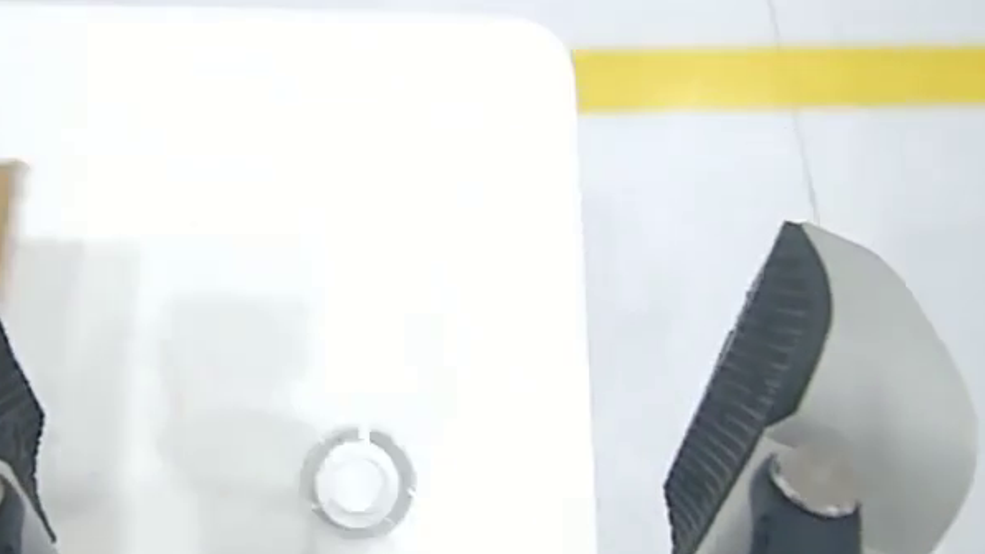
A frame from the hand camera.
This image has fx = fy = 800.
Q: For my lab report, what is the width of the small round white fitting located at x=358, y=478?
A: 4.9cm.
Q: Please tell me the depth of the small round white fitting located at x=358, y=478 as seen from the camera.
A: 34.5cm.
